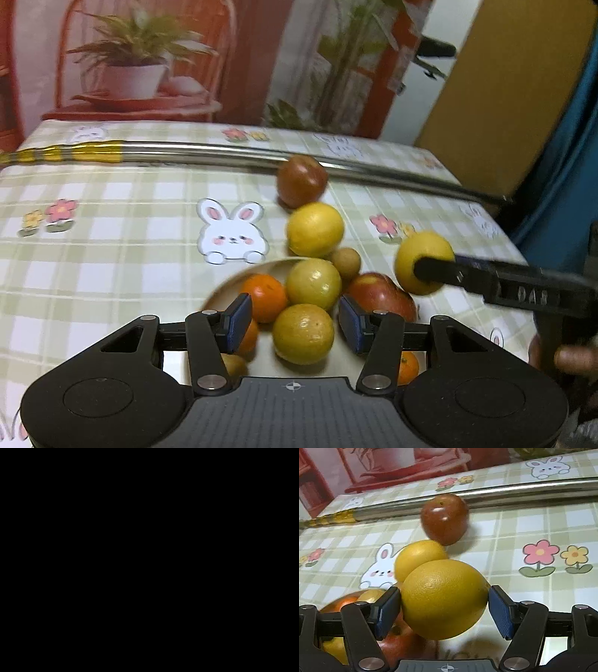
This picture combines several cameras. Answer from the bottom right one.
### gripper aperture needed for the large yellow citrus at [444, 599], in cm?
Close to 4.8 centimeters.

